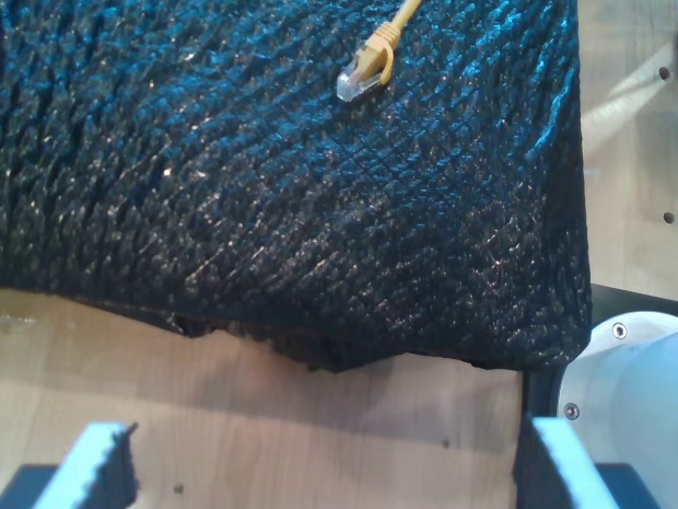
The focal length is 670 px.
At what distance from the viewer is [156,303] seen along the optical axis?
0.242m

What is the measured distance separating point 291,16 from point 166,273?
0.404ft

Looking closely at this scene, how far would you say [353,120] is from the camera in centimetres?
27.1

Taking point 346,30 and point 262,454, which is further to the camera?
point 262,454

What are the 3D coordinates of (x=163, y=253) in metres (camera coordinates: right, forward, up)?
(-0.062, 0.238, 0.000)

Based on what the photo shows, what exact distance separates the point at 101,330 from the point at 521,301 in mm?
193

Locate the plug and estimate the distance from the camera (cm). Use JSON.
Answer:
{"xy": [362, 77], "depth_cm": 27.4}

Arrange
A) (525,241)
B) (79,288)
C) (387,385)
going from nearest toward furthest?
(79,288), (525,241), (387,385)

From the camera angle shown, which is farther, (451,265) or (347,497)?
(347,497)

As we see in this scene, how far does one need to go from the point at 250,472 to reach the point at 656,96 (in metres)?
0.341

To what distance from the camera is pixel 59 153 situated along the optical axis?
241 mm

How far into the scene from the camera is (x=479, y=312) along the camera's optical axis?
252mm

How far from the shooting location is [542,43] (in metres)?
0.320

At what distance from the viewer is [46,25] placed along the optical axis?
257 mm

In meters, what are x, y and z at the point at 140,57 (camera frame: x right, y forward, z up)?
(-0.076, 0.259, 0.076)

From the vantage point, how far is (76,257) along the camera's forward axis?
0.235 meters

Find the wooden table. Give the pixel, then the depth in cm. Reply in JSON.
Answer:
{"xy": [320, 418], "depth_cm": 32.8}

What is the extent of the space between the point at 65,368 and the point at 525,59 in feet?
0.839

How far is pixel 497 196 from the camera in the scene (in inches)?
10.62
